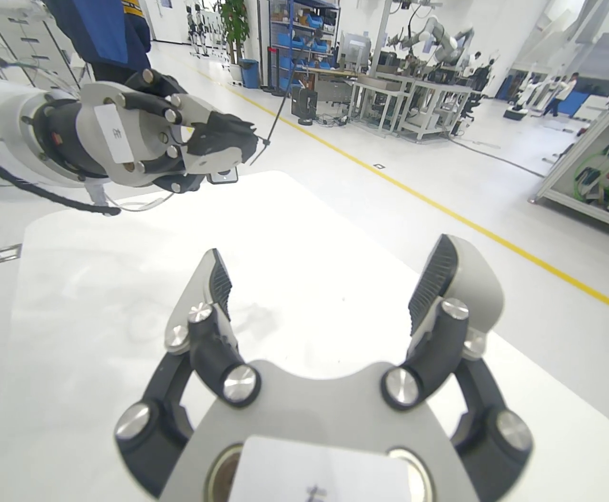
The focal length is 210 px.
Measured from the camera, the table at (309, 223) is 57 cm away.
The photo places pixel (363, 157) at a depth of 283 cm.
The camera's distance to pixel (88, 54) comes out to 149 cm.
The photo places pixel (292, 47) at a depth of 409 cm.
